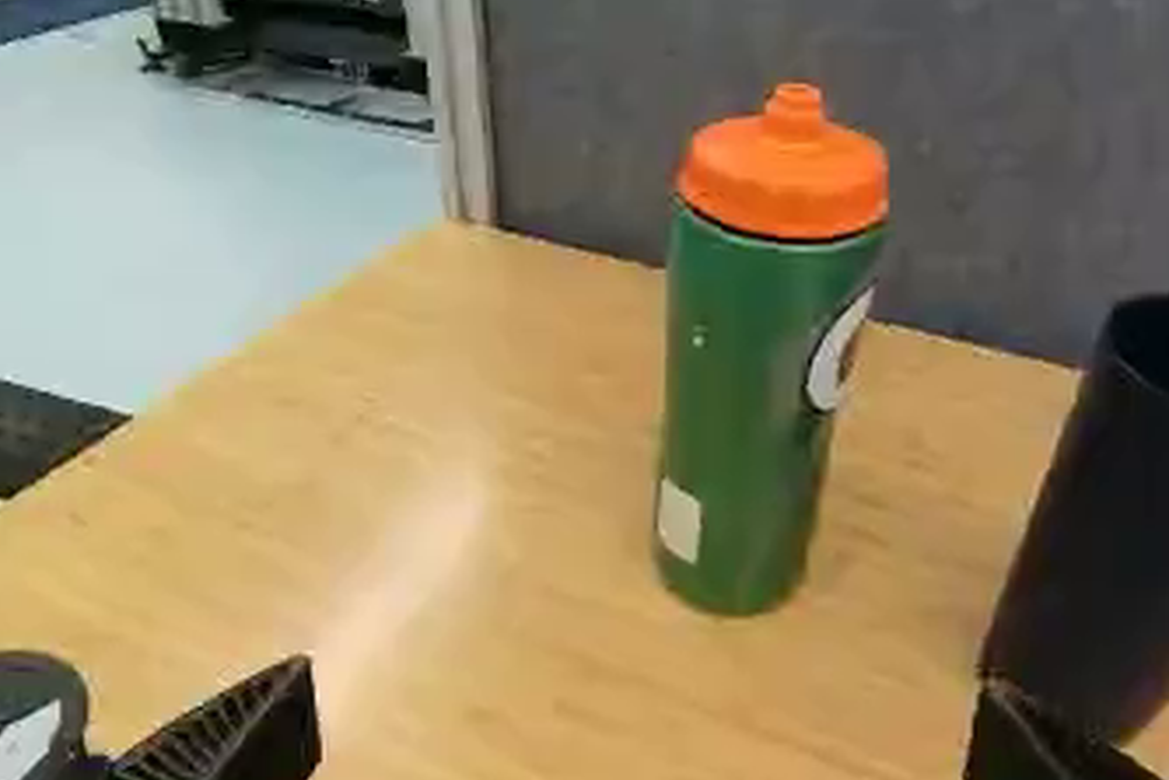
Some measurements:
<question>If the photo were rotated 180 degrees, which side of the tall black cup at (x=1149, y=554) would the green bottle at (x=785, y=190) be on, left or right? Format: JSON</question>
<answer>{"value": "right"}</answer>
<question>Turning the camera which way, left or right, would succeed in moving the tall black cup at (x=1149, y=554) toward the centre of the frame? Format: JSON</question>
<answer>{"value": "right"}</answer>
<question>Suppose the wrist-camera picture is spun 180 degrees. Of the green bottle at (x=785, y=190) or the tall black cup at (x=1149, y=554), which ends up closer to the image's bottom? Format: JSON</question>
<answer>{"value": "the green bottle"}</answer>
